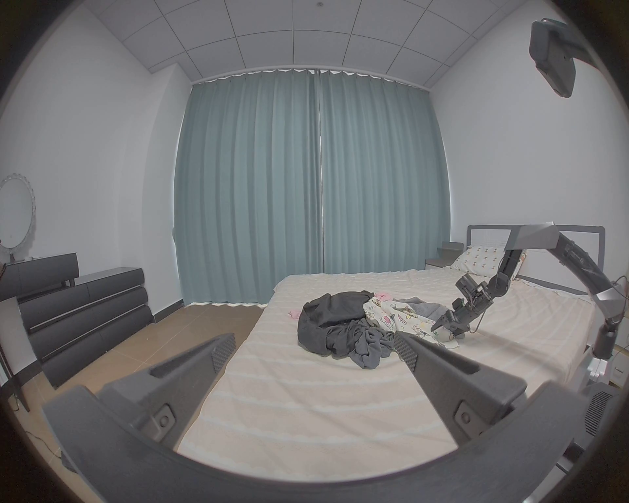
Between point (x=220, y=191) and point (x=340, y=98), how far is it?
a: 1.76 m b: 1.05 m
a

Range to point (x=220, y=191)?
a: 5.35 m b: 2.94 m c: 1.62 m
c

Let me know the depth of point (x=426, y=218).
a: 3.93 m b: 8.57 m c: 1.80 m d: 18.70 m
c

